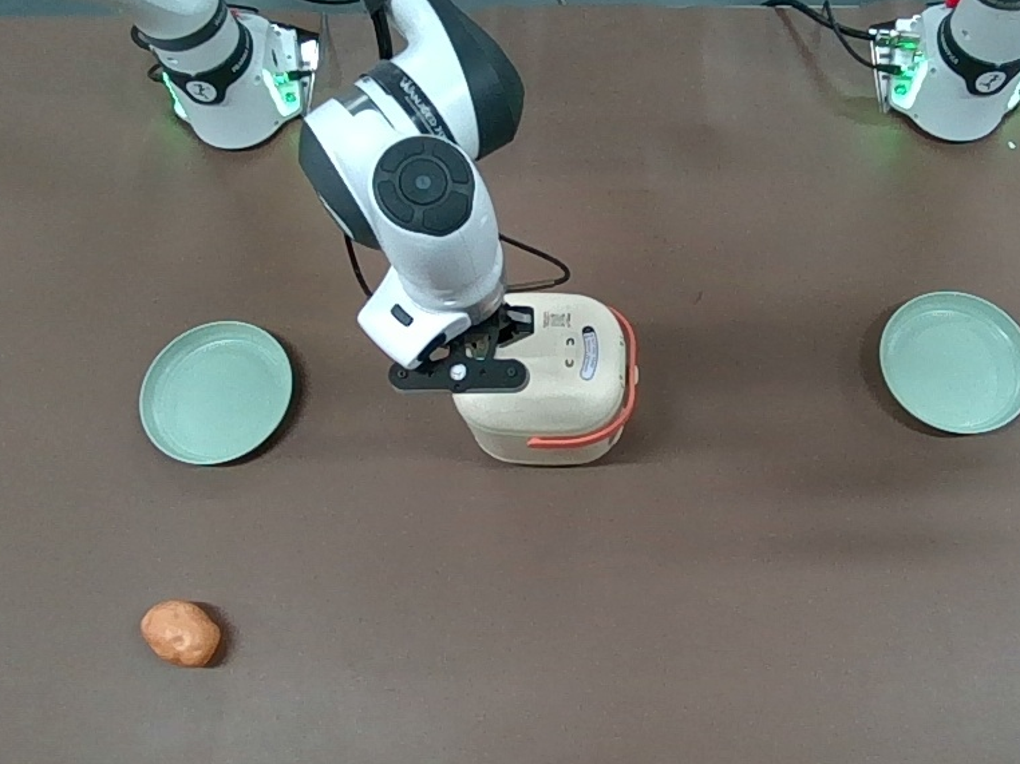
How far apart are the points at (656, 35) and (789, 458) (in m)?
0.687
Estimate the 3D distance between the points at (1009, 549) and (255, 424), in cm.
95.3
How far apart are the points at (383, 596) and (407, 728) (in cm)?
15.7
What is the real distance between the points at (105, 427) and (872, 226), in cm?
106.6
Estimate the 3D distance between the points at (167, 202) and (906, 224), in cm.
105.0
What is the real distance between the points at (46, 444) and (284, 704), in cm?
47.7
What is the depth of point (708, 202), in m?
1.251
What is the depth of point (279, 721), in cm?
101.4
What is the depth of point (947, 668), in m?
1.019
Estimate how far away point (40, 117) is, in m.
1.324
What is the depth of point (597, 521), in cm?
109.4
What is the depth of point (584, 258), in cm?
122.9
